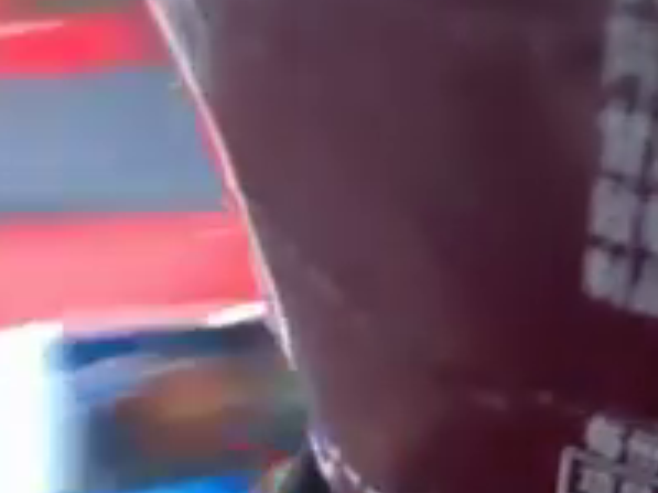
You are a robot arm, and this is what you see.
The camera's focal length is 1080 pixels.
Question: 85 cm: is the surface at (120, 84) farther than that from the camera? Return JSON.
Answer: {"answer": false}

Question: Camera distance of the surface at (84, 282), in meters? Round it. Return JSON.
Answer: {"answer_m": 0.35}

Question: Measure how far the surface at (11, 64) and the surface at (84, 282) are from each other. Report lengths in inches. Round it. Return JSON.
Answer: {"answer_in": 3}

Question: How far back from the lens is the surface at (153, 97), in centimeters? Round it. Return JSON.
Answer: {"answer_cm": 37}

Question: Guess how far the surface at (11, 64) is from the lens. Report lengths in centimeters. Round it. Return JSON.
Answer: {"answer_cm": 37}

